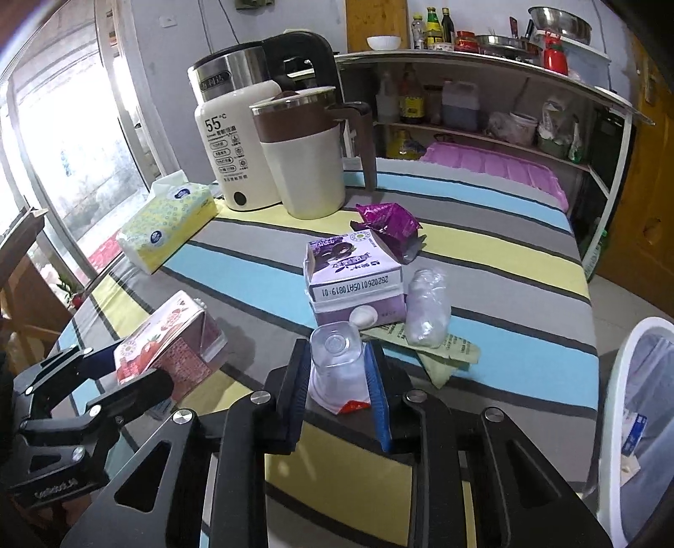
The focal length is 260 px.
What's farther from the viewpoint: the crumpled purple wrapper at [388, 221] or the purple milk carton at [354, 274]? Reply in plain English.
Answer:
Between the crumpled purple wrapper at [388, 221] and the purple milk carton at [354, 274], the more distant from the lens is the crumpled purple wrapper.
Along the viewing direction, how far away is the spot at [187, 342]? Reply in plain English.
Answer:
The spot at [187, 342] appears at a camera distance of 12.0 cm.
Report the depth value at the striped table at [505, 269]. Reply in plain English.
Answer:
Seen from the camera, the striped table at [505, 269] lies at a depth of 18.5 cm.
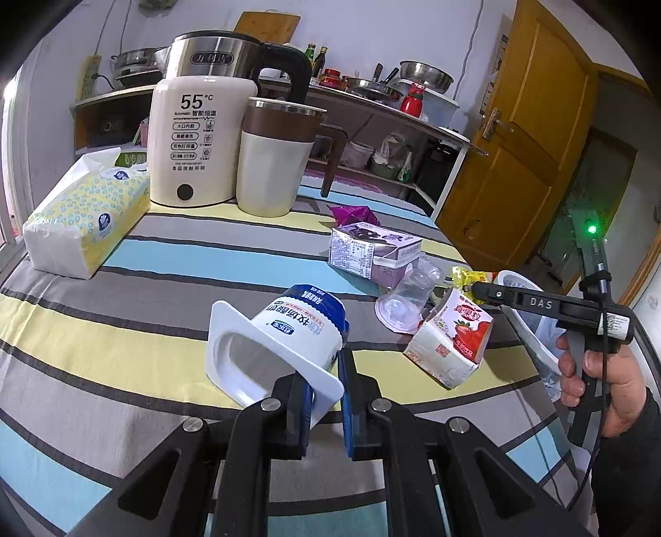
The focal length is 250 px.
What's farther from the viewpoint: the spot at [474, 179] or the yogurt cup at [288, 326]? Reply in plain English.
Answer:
Between the spot at [474, 179] and the yogurt cup at [288, 326], the more distant from the lens is the spot at [474, 179].
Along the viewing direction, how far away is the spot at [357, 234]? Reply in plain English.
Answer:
The spot at [357, 234] appears at a camera distance of 22.1 cm.
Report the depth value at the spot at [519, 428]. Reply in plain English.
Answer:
Seen from the camera, the spot at [519, 428] lies at a depth of 14.5 cm.
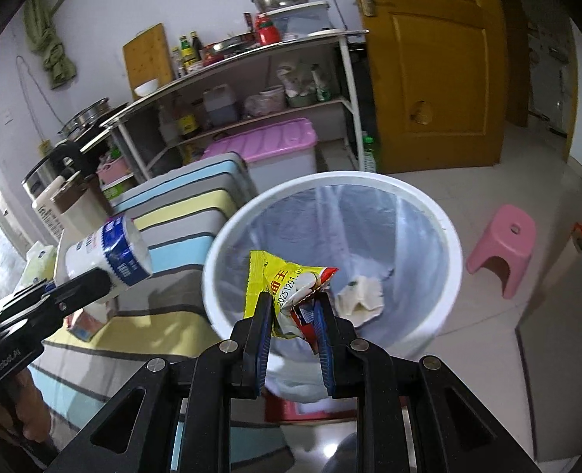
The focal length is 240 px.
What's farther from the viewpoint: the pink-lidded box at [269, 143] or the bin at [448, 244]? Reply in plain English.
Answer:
Between the pink-lidded box at [269, 143] and the bin at [448, 244], the more distant from the lens is the pink-lidded box.
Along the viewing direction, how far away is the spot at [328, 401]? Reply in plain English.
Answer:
The spot at [328, 401] appears at a camera distance of 32.4 cm.
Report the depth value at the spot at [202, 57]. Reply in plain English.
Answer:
Seen from the camera, the spot at [202, 57] lies at a depth of 92.5 cm.
